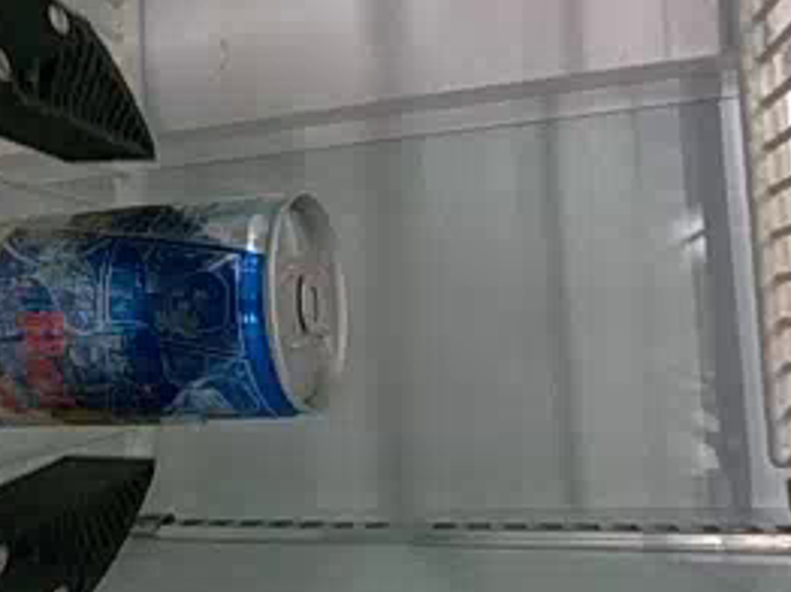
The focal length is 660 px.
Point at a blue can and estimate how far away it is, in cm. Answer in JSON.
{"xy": [155, 315], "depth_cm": 13.1}
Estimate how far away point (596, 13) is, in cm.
28.0
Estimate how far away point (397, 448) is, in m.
0.306
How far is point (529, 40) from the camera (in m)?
0.287
